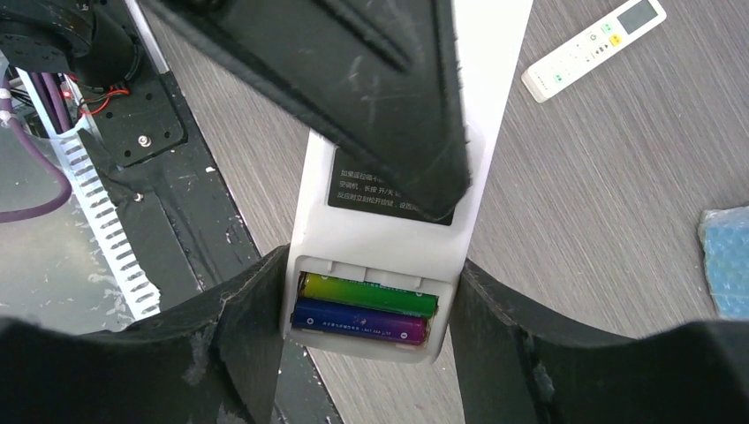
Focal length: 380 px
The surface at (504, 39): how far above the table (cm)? 27 centimeters
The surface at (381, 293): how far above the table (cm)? 25 centimeters
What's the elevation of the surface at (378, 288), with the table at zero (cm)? 25 centimeters
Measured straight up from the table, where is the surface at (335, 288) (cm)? 25 centimeters
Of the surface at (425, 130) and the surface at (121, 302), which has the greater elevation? The surface at (425, 130)
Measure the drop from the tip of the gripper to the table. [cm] 22 centimeters
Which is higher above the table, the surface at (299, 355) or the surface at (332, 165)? The surface at (332, 165)
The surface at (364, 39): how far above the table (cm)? 28 centimeters
